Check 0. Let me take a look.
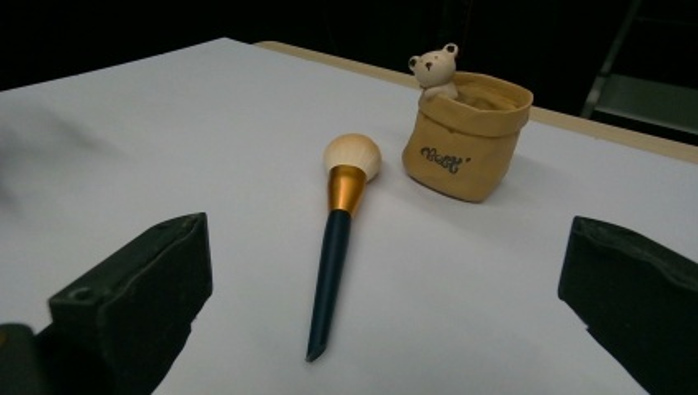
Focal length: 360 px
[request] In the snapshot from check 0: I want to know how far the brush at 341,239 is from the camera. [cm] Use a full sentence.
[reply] The distance from the camera to the brush at 341,239 is 22.3 cm.
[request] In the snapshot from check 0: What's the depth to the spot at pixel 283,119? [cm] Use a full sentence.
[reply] The spot at pixel 283,119 is at a depth of 38.9 cm.
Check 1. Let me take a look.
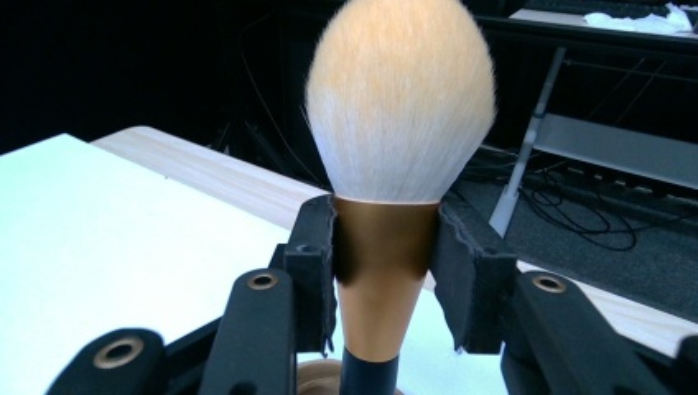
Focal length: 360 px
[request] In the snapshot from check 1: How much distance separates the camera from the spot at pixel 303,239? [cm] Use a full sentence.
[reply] Looking through the camera, the spot at pixel 303,239 is about 7.8 cm away.
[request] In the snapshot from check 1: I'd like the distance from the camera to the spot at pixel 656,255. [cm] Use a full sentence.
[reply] The spot at pixel 656,255 is at a depth of 130.9 cm.
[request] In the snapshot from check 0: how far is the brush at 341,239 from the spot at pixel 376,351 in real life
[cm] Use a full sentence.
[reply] Going straight from the spot at pixel 376,351 to the brush at 341,239 covers 6.9 cm.
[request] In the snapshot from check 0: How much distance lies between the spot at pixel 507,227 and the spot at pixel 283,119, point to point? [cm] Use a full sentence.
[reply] Taking depth into account, the spot at pixel 507,227 and the spot at pixel 283,119 are 25.2 cm apart.
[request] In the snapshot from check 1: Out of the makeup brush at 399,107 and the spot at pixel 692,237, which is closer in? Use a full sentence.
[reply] Comparing the makeup brush at 399,107 and the spot at pixel 692,237, the smaller distance from the camera belongs to the makeup brush at 399,107.
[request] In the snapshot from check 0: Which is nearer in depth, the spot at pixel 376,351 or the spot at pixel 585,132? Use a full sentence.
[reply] Looking at the spot at pixel 376,351 and the spot at pixel 585,132, the camera sits closer to the spot at pixel 376,351.
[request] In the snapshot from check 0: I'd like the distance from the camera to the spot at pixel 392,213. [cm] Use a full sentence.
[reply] Relative to the camera, the spot at pixel 392,213 sits at a depth of 26.5 cm.
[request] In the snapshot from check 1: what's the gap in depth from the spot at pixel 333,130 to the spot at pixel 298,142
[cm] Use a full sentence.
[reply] The depth of the spot at pixel 298,142 exceeds that of the spot at pixel 333,130 by 133.1 cm.
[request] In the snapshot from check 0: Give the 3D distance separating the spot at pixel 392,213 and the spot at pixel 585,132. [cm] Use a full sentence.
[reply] The spot at pixel 392,213 and the spot at pixel 585,132 are 29.6 cm apart.
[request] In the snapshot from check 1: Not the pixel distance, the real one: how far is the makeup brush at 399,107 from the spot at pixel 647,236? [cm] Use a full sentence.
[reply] The distance from the makeup brush at 399,107 to the spot at pixel 647,236 is 176.6 cm.
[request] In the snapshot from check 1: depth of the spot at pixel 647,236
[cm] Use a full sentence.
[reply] The spot at pixel 647,236 has a depth from the camera of 139.3 cm.
